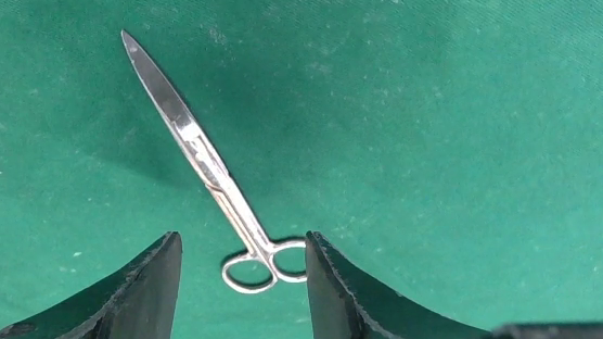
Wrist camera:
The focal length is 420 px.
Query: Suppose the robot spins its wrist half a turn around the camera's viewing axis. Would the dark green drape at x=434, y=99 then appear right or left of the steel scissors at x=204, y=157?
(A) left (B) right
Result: (A)
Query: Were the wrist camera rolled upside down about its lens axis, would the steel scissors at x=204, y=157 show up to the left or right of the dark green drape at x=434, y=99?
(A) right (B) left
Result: (A)
